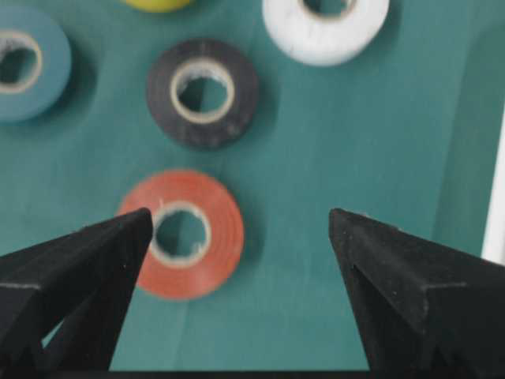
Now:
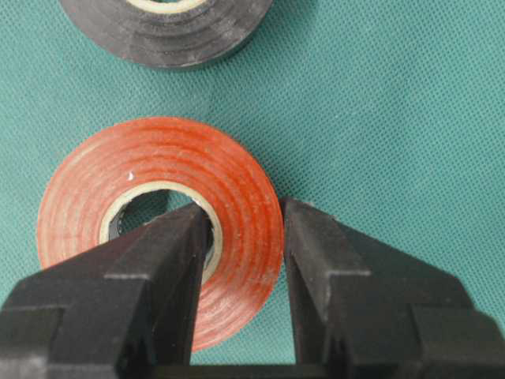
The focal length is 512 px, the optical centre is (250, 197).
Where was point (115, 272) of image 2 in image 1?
on the gripper
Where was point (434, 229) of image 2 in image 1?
hidden
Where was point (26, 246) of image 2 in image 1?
hidden
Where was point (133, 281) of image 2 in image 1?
on the gripper
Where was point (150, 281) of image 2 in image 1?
on the gripper
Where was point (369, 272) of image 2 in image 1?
on the gripper
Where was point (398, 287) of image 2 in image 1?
on the gripper
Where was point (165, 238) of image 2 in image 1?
on the gripper
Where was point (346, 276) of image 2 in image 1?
on the gripper
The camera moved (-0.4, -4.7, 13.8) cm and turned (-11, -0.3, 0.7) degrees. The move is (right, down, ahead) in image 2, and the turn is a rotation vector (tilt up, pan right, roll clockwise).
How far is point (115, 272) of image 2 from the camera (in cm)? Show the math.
Same point in image 1: it moves with the camera, so can't triangulate
Depth ≈ 9.2 cm
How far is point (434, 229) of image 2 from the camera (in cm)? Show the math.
Same point in image 1: hidden, so can't triangulate
Depth ≈ 16.9 cm
